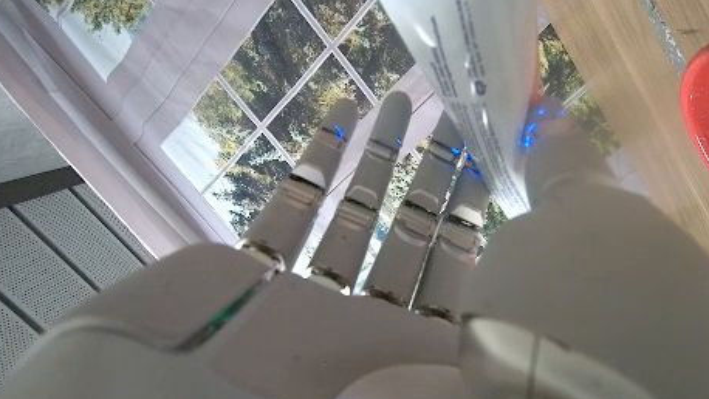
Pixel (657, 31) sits 11 in from the camera.
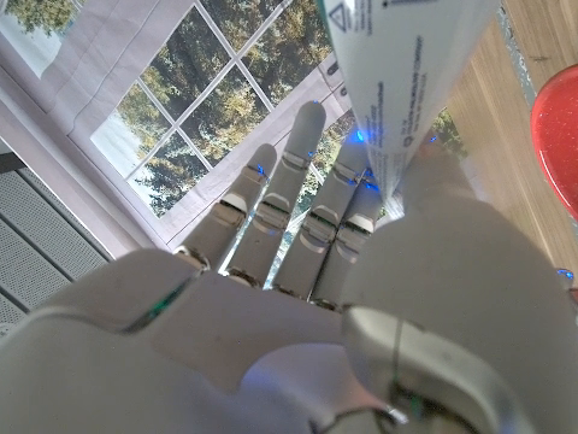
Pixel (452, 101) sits 20 in from the camera.
